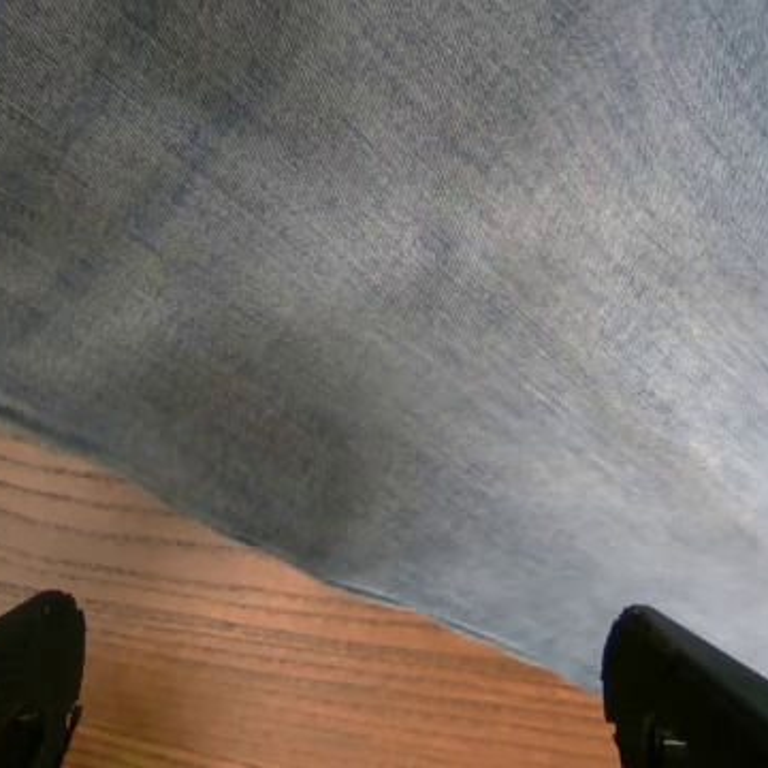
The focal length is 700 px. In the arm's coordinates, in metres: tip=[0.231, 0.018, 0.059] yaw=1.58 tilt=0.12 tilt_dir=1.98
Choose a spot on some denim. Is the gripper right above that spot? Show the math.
Denim: at (515, 289)
Spot straight below the gripper: (313, 410)
Offset right in the picture ≈ 0.045 m
Offset up in the picture ≈ 0.029 m
Picture right, in the arm's axes = (cos(yaw), sin(yaw)) = (cos(1.58), sin(1.58)) = (-0.009, 1.000)
Picture up, in the arm's axes = (-sin(yaw), cos(yaw)) = (-1.000, -0.009)
Move = offset right × picture right + offset up × picture up = 0.045 × (-0.009, 1.000) + 0.029 × (-1.000, -0.009) = (-0.029, 0.045) m
New position = tip + move = (0.231, 0.018) + (-0.029, 0.045) = (0.202, 0.063) m
Length of the move = √((-0.029)² + 0.045²) = 0.054 m
Lined up (within 0.02 m)? 0.054 ≥ 0.02, so no
